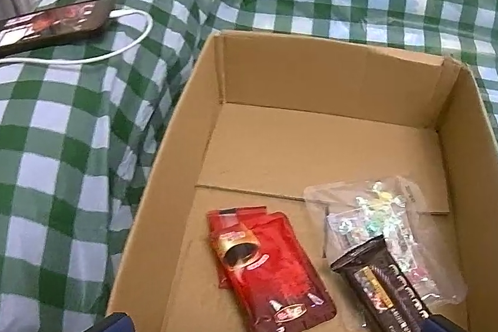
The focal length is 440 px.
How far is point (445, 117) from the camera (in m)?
0.491
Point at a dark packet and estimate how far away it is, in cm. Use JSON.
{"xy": [395, 313], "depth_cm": 34.9}
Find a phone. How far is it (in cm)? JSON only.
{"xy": [55, 26], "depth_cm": 38.9}
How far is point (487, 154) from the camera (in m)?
0.371
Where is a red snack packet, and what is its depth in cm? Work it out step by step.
Pixel: (277, 286)
Edges: (234, 291), (309, 260)
Size in pixels = √((309 - 234)² + (291 - 260)²) = 81 px
Actual size ≈ 7.4 cm
Distance = focal length · actual size / size in pixels = 440 · 7.4 / 81 = 40.2 cm
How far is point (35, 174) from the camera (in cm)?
31.4
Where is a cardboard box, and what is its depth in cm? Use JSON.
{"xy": [274, 116], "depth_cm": 51.8}
